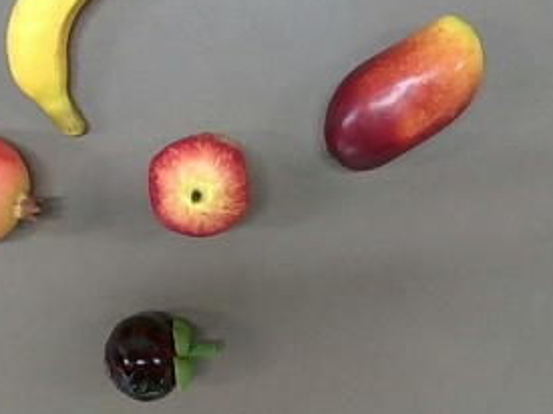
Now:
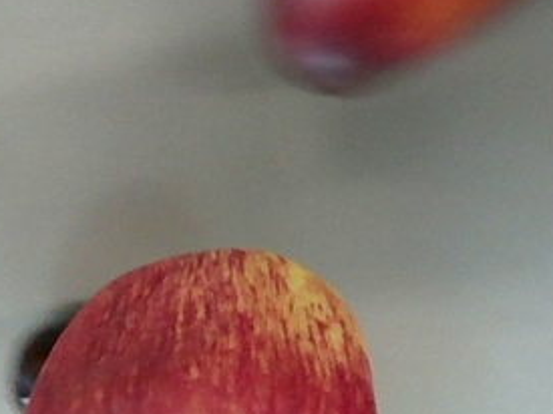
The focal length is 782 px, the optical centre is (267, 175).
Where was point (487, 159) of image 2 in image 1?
[419, 239]
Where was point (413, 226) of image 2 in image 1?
[373, 278]
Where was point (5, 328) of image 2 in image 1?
[96, 324]
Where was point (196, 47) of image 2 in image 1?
[273, 147]
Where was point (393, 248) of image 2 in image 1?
[359, 292]
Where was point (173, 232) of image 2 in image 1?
[230, 263]
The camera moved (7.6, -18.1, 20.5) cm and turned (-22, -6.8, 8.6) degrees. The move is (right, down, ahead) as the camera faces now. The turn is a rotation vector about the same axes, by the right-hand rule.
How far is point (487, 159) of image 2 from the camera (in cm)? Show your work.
Same point in image 1: (419, 239)
Lens distortion: small
Corrected for the turn = (419, 239) rotated by (22, 6.8, -8.6) degrees = (514, -105)
Parallax in y = -105 - 159 = -264 px
Pixels from centre = -105 - 175 = -280 px
Depth = (focal length * move down - pixels from centre * move ahead) / parallax = (782 * (-18.1) - (-280) * 20.5) / (-264) = (-14154.2 - (-5740)) / (-264) = -8414.2 / (-264) = 31.9 cm
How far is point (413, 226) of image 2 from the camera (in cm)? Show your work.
Same point in image 1: (373, 278)
Lens distortion: small
Corrected for the turn = (373, 278) rotated by (22, 6.8, -8.6) degrees = (466, -53)
Parallax in y = -53 - 226 = -279 px
Pixels from centre = -53 - 175 = -228 px
Depth = (focal length * move down - pixels from centre * move ahead) / parallax = (782 * (-18.1) - (-228) * 20.5) / (-279) = (-14154.2 - (-4674)) / (-279) = -9480.2 / (-279) = 34.0 cm
